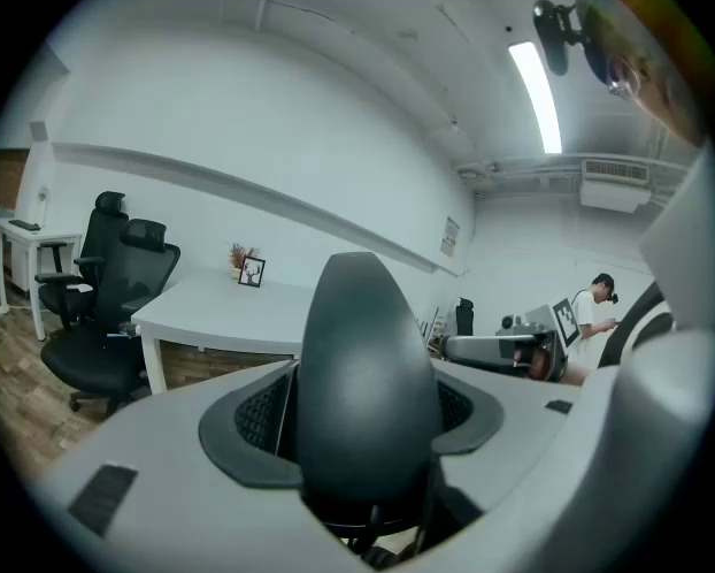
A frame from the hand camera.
Taking 2 m as the threshold, is point x=239, y=282 beyond it from the camera? No
distance from point x=428, y=152 to point x=278, y=283? A rough figure will do. 2.3 m
Give me the range from the camera to point x=429, y=242. A rough figure will do. 2.1 m
What distance separates point x=414, y=167 from the camera? A rough figure will do. 1.7 m
